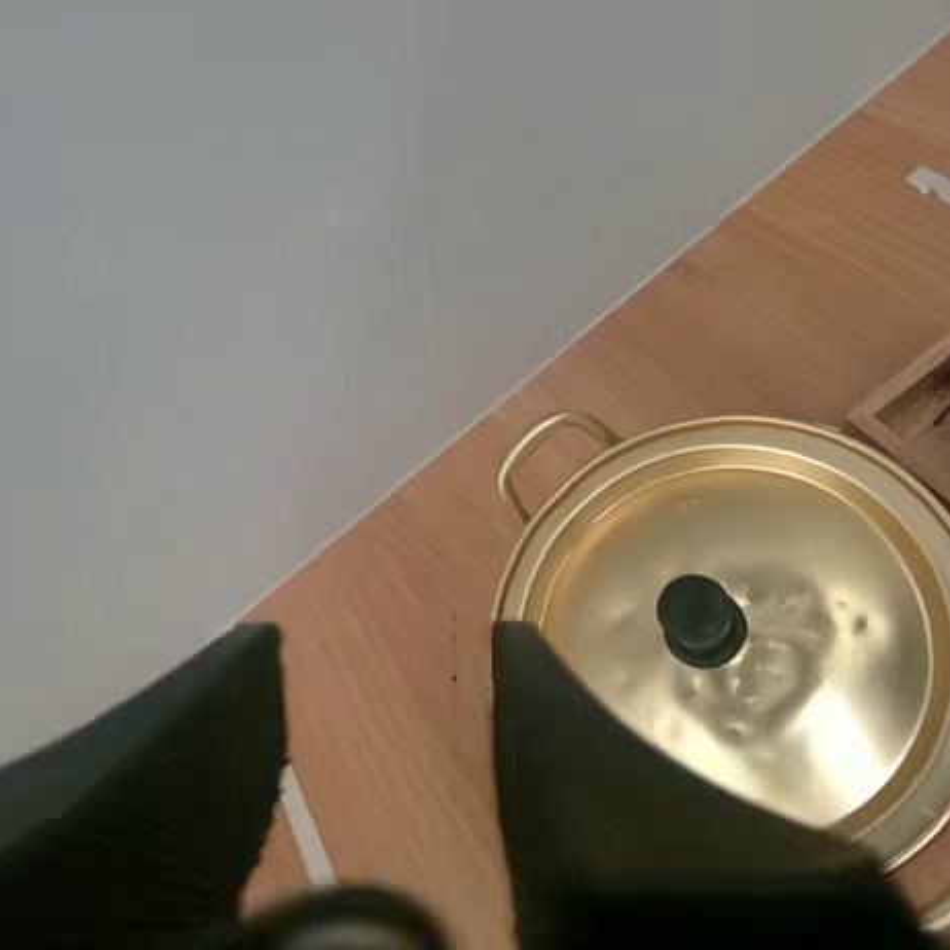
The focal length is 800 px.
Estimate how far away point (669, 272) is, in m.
0.452
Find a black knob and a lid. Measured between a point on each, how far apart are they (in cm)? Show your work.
Black knob: at (700, 619), depth ~ 25.4 cm
Lid: at (751, 585), depth ~ 27.8 cm
Offset in the image plane ~ 2.6 cm
Depth offset = 27.8 - 25.4 = 2.4 cm
Straight-line distance = sqrt(offset in the image plane**2 + depth offset**2) = sqrt(2.6**2 + 2.4**2) = 3.5 cm
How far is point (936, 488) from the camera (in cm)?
31.3
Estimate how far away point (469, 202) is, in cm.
36.3
